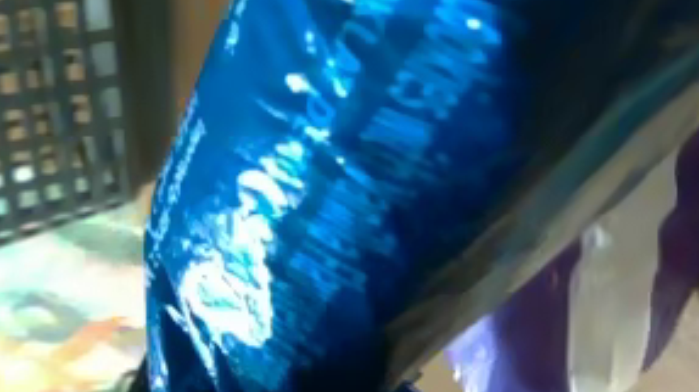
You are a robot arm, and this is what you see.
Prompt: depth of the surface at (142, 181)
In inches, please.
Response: Maybe 23.8 in.

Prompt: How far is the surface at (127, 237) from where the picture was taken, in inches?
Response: Depth: 44.2 in.

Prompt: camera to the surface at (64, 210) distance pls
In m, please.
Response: 0.581 m, roughly.

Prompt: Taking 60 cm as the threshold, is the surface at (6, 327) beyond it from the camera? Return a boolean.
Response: True

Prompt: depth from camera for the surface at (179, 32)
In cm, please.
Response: Estimated at 53.1 cm.

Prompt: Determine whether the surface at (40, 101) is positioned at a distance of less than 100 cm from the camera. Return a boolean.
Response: True

